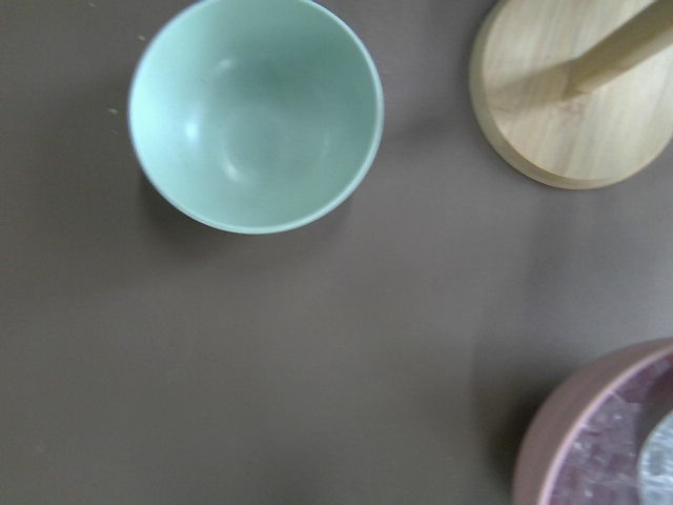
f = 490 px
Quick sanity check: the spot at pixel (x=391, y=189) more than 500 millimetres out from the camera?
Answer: No
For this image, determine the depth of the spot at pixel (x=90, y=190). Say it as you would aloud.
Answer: Three hundred six millimetres
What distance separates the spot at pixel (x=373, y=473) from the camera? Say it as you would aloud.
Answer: Three hundred fourteen millimetres
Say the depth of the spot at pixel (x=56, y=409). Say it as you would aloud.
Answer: Two hundred ninety-nine millimetres
